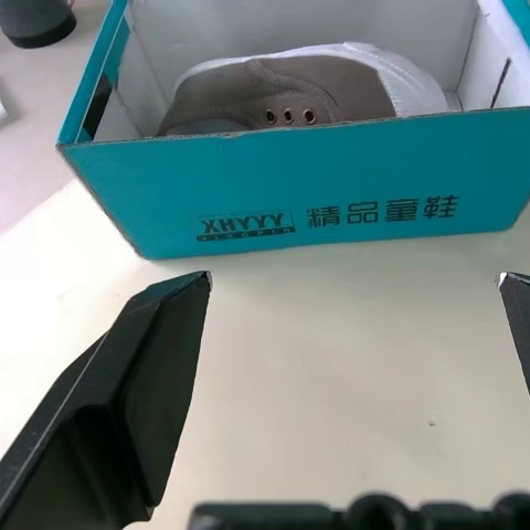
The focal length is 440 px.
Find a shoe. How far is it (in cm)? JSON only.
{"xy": [350, 82], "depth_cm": 22.7}
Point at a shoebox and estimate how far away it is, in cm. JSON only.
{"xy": [460, 170], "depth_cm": 19.1}
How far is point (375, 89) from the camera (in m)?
0.227
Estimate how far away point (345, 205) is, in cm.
20.8
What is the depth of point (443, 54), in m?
0.279
